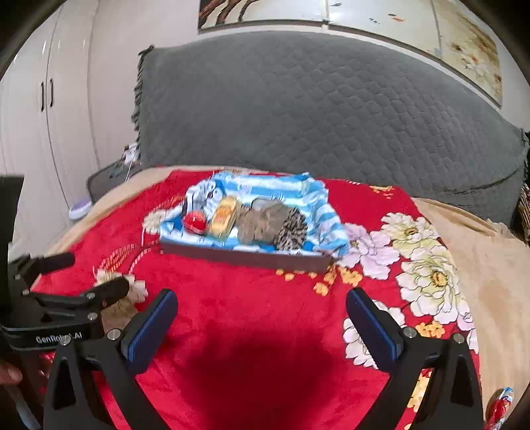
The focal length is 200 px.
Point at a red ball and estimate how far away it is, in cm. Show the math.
Position in the image: (195, 221)
Edge pixels: (184, 227), (206, 219)
Apparent span = √((206 − 184)² + (227 − 219)²) = 23 px
Actual span ≈ 4.5 cm
Depth = focal length × actual span / apparent span = 200 × 4.5 / 23 = 39.1 cm
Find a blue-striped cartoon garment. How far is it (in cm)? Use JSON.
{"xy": [265, 185], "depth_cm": 49.2}
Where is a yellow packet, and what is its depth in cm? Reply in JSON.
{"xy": [225, 216], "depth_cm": 38.5}
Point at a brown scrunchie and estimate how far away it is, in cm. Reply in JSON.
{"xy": [260, 221], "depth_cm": 33.6}
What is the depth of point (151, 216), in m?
0.425
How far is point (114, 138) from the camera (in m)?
1.063
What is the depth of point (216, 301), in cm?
27.2
